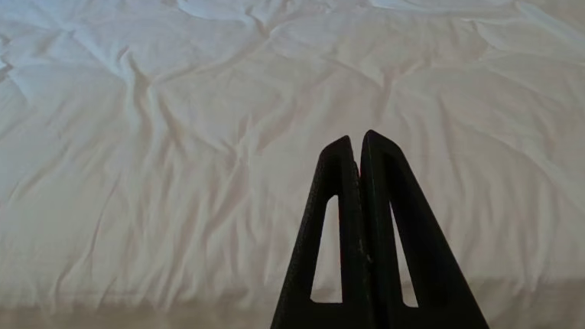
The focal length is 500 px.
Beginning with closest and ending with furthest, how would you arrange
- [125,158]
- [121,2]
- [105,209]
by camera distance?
[105,209]
[125,158]
[121,2]

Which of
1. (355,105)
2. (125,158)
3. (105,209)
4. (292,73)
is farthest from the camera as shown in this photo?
(292,73)

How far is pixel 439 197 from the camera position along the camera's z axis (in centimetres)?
46.0

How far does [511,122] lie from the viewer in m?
0.53

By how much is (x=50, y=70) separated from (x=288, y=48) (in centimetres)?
30.9

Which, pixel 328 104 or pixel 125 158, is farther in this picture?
pixel 328 104

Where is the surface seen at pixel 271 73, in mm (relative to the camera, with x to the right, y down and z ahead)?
(-27, -115, 626)

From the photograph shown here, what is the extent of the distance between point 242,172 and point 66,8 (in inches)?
19.14

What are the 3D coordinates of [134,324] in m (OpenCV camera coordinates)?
(-0.145, 0.146, 0.454)

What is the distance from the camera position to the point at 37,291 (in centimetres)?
44.8

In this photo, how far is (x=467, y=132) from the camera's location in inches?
20.56

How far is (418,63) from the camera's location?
62.7cm

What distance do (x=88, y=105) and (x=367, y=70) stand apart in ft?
1.11

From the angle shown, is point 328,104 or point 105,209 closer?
point 105,209

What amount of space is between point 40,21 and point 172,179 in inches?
16.99

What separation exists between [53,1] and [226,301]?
2.029ft

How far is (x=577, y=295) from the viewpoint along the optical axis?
424mm

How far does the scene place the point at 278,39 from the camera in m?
0.69

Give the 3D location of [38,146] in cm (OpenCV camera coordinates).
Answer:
(-27.4, -1.9, 54.1)

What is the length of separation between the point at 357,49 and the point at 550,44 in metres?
0.26

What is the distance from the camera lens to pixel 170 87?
1.994 ft

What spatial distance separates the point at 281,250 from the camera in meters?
0.44
